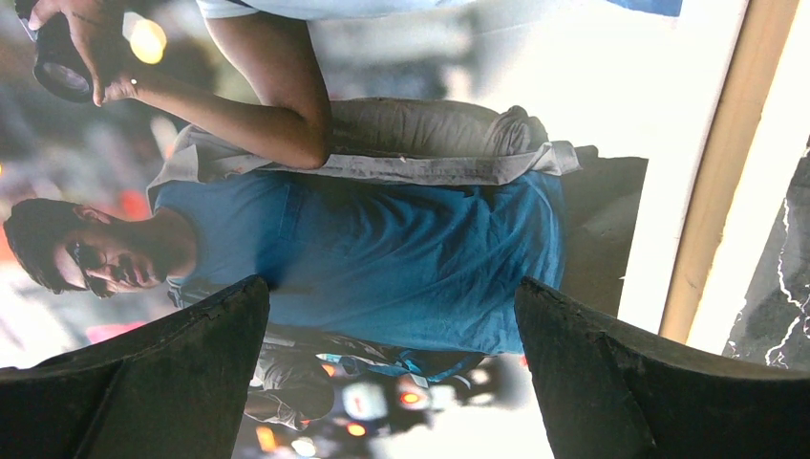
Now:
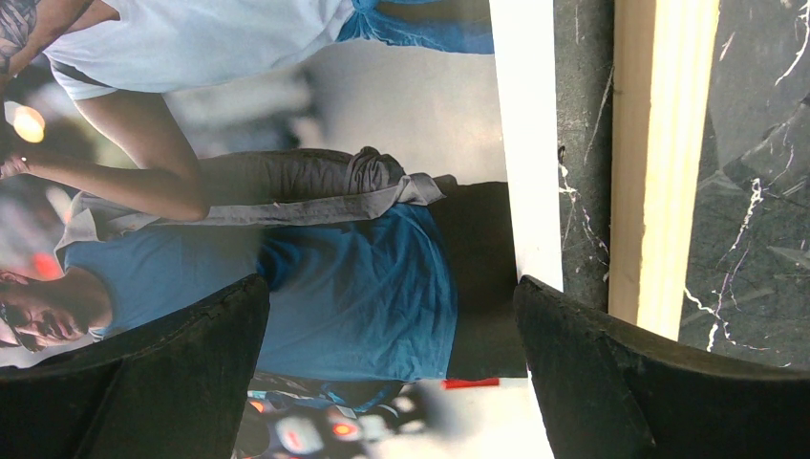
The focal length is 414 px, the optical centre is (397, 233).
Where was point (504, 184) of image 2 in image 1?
[645, 160]
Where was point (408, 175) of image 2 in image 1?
[550, 142]
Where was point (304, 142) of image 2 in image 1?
[450, 94]
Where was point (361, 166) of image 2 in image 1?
[504, 127]
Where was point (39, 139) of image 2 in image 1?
[156, 60]
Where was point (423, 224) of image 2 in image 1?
[551, 195]
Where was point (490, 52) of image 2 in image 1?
[675, 14]
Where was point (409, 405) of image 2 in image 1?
[484, 378]
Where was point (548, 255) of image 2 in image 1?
[666, 238]
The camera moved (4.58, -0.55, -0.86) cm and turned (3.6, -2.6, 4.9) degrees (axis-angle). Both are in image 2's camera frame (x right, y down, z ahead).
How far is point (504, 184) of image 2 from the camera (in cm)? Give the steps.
Match in image 1: (645, 160)
Lens distortion: small
Without the rotation = (645, 160) rotated by (-3.6, 2.6, -4.9) degrees = (662, 163)
Shift in x = 662 - 504 = 158 px
Pixels from centre = 662 - 397 = 265 px
Depth = (focal length * move right - pixels from centre * move ahead) / shift = (414 * 4.58 - 265 * (-0.86)) / 158 = (1896.12 - (-227.9)) / 158 = 2124.02 / 158 = 13.4 cm
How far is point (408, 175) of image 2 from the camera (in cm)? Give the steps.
Match in image 1: (550, 142)
Lens distortion: small
Without the rotation = (550, 142) rotated by (-3.6, 2.6, -4.9) degrees = (562, 154)
Shift in x = 562 - 408 = 154 px
Pixels from centre = 562 - 397 = 165 px
Depth = (focal length * move right - pixels from centre * move ahead) / shift = (414 * 4.58 - 165 * (-0.86)) / 154 = (1896.12 - (-141.9)) / 154 = 2038.02 / 154 = 13.2 cm
